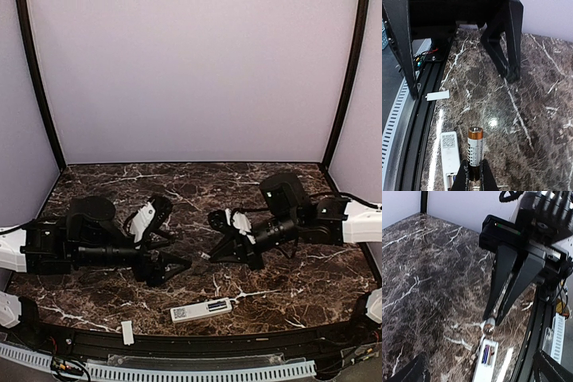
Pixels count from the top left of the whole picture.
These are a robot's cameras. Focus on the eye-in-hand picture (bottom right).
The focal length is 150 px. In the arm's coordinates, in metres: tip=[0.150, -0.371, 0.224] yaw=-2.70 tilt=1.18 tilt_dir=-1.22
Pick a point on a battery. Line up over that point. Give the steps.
Battery: at (489, 327)
Going straight down, the gripper lands at: (458, 381)
Gap right in the image ≈ 0.013 m
Gap up in the image ≈ 0.037 m
Image right, in the arm's axes = (cos(yaw), sin(yaw)) = (cos(-2.70), sin(-2.70)) = (-0.904, -0.427)
Image up, in the arm's axes = (-sin(yaw), cos(yaw)) = (0.427, -0.904)
Move = gap right · image right + gap up · image up = 0.013 · (-0.904, -0.427) + 0.037 · (0.427, -0.904) = (0.004, -0.039) m
New position = tip + move = (0.150, -0.371) + (0.004, -0.039) = (0.154, -0.410) m
Length of the move = √(0.004² + (-0.039)²) = 0.039 m
Lined up already (within 0.02 m)? 0.039 ≥ 0.02, so no
